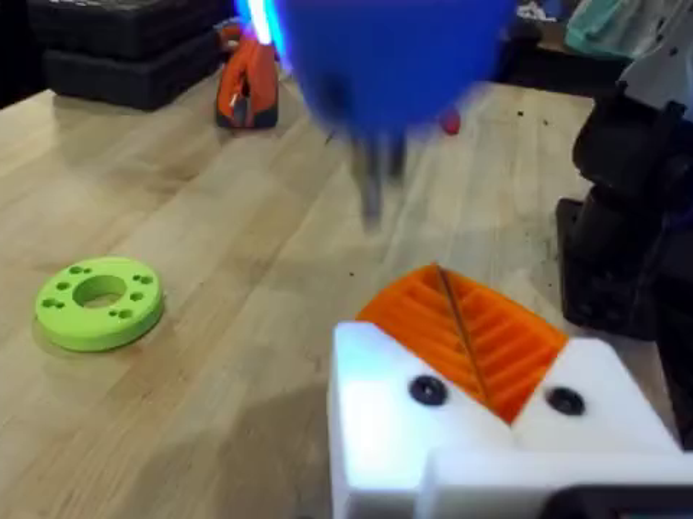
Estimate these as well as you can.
**Question:** Guess how far the lime-green disc at x=100, y=302 is from the lens.
Options: 23.3 centimeters | 39.3 centimeters | 66.3 centimeters | 111.8 centimeters
**Answer:** 39.3 centimeters

**Question:** Is the surface at x=321, y=284 nearer to the camera than the surface at x=31, y=498, or the other way round?
Options: the surface at x=321, y=284 | the surface at x=31, y=498
**Answer:** the surface at x=31, y=498

**Question:** The surface at x=129, y=291: more than 80 centimeters from the lens or not?
Options: No | Yes
**Answer:** No

**Question:** Say how far the lime-green disc at x=100, y=302 is from the surface at x=31, y=498.
Options: 7.4 centimeters | 15.6 centimeters
**Answer:** 15.6 centimeters

**Question:** Could you estimate how far the surface at x=71, y=195 is from the camera?
Options: 23.8 centimeters | 51.4 centimeters
**Answer:** 51.4 centimeters

